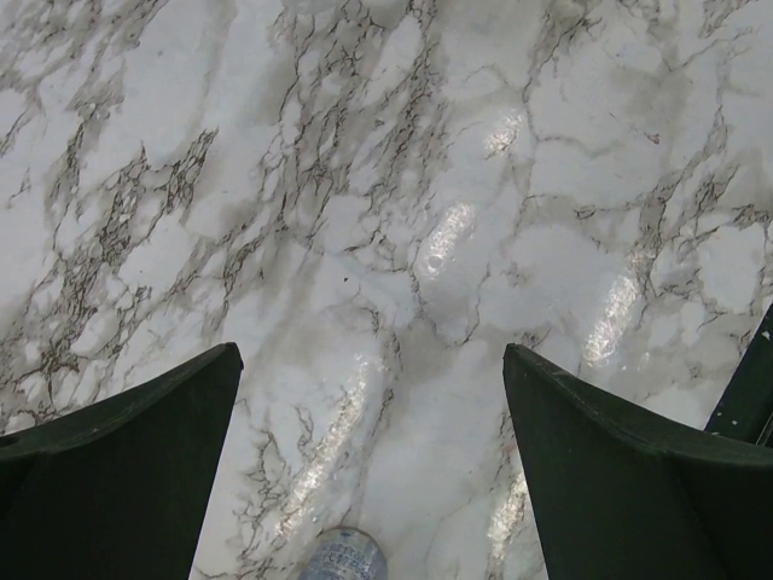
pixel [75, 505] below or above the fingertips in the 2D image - Below
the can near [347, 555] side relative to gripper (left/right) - Left
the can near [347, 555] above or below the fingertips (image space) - Below
